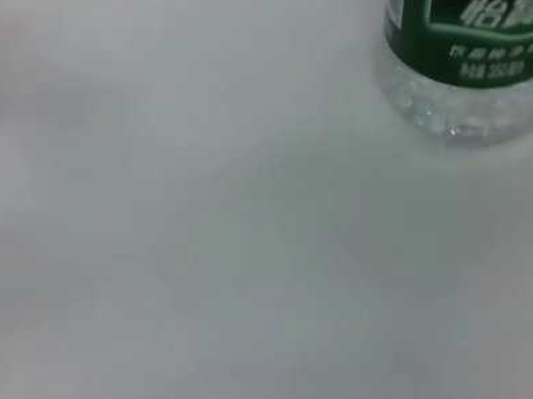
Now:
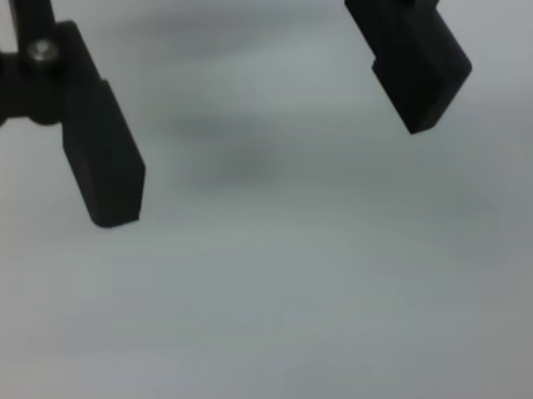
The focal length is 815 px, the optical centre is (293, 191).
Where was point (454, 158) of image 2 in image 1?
[86, 174]
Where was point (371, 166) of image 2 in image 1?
[7, 199]
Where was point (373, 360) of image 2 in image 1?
[12, 382]
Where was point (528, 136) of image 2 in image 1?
[154, 140]
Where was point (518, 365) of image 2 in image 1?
[151, 349]
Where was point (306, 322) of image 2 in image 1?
out of view
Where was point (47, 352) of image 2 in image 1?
out of view
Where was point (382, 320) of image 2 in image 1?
[21, 341]
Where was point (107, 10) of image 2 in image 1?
out of view
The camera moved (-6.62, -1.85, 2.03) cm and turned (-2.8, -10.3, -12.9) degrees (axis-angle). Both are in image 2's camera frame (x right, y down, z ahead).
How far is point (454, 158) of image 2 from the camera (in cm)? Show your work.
In image 1: (86, 174)
Lens distortion: small
With the camera's turn undone = (86, 174) rotated by (2.8, 10.3, 12.9) degrees = (248, 107)
Disparity in x = 248 - 454 = -206 px
Pixels from centre = 248 - 293 = -45 px
Depth = (focal length · move right - pixels from centre · move ahead) / disparity = (815 · (-6.62) - (-45) · 2.03) / (-206) = (-5395.3 - (-91.35)) / (-206) = -5303.95 / (-206) = 25.7 cm
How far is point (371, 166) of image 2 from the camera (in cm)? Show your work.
In image 1: (7, 199)
Lens distortion: small
With the camera's turn undone = (7, 199) rotated by (2.8, 10.3, 12.9) degrees = (171, 115)
Disparity in x = 171 - 371 = -200 px
Pixels from centre = 171 - 293 = -122 px
Depth = (focal length · move right - pixels from centre · move ahead) / disparity = (815 · (-6.62) - (-122) · 2.03) / (-200) = (-5395.3 - (-247.66)) / (-200) = -5147.64 / (-200) = 25.7 cm
